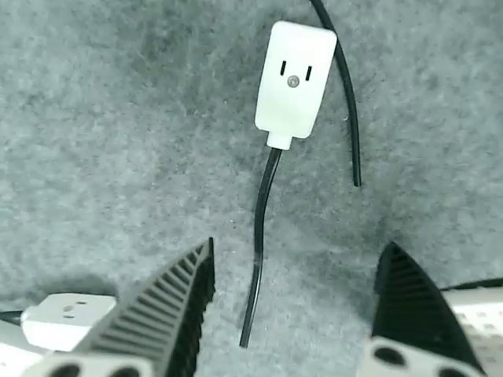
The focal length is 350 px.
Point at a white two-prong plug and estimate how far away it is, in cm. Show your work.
Location: (301, 50)
Edge pixels: (279, 148), (306, 26)
Apparent size = √((306 − 279)² + (148 − 26)²) = 125 px
Physical size ≈ 5.6 cm
Distance = focal length × physical size ÷ apparent size = 350 × 5.6 ÷ 125 = 15.7 cm
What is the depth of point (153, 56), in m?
0.19
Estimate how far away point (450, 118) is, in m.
0.18
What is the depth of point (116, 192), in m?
0.21
